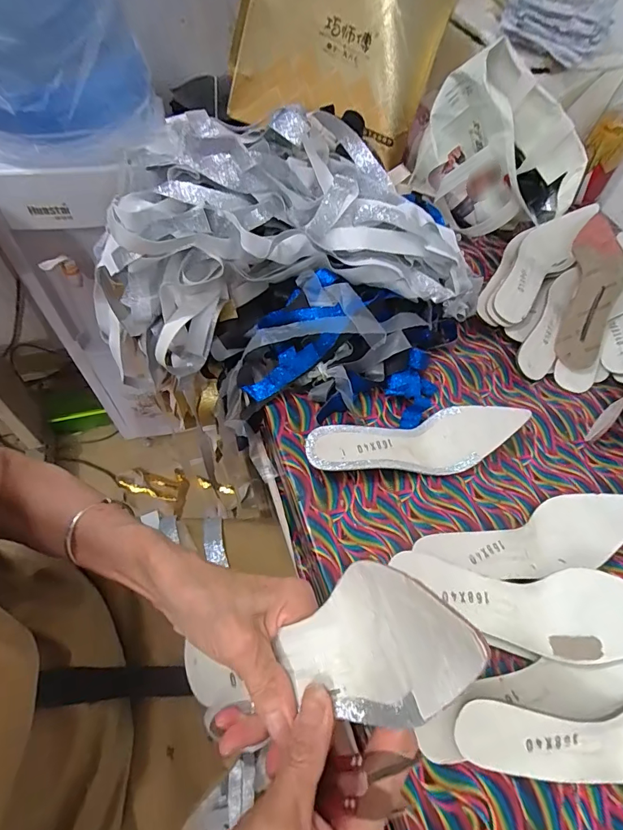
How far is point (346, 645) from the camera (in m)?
0.21
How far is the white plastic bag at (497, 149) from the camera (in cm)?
65.0
